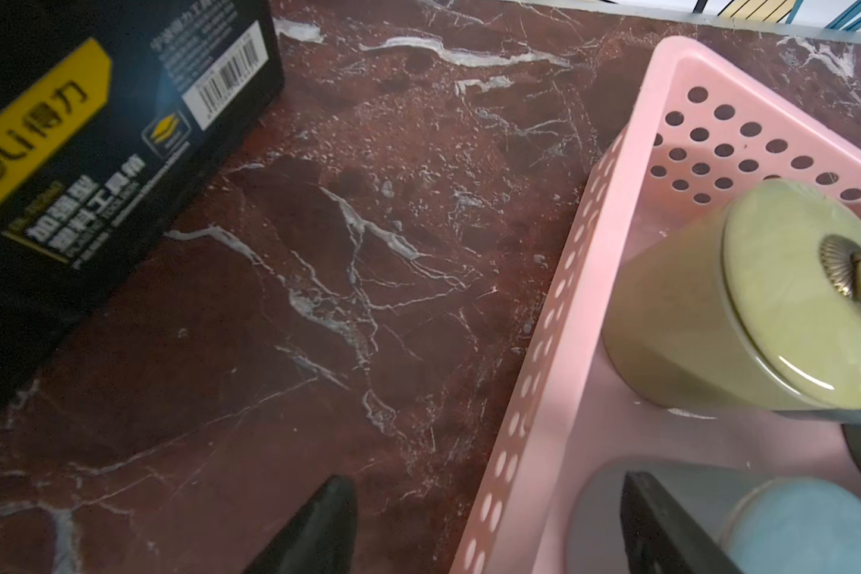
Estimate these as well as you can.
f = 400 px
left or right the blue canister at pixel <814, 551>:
Right.
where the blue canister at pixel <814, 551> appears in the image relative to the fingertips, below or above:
Below.
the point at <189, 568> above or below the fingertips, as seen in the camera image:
Below.
